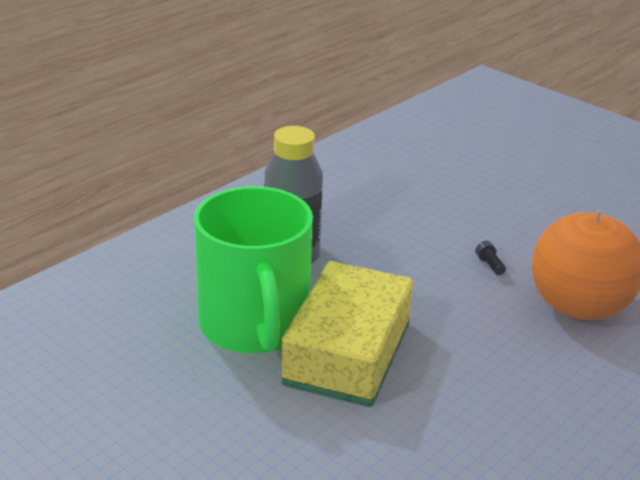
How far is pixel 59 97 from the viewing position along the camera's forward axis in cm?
318.5

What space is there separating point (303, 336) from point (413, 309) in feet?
0.413

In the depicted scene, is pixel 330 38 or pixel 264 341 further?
pixel 330 38

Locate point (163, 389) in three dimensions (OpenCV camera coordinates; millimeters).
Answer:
(-104, 99, 688)

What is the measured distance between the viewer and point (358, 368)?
0.664 m

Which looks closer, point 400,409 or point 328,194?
point 400,409

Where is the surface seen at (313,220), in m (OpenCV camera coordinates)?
(-0.005, -0.015, 0.796)

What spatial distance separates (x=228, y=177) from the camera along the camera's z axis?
2802 mm

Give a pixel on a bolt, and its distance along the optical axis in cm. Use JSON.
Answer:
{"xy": [490, 257], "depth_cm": 81.2}

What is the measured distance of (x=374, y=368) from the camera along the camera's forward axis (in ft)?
2.168

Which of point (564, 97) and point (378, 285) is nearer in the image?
point (378, 285)

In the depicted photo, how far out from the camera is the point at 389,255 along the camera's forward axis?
83.0 centimetres

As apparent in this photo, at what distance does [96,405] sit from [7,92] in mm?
2719

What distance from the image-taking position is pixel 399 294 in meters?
0.717

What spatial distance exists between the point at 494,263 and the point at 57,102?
8.417 feet

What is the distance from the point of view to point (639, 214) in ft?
2.939

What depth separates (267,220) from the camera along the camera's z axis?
0.752 m

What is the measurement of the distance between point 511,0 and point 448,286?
343.8 cm
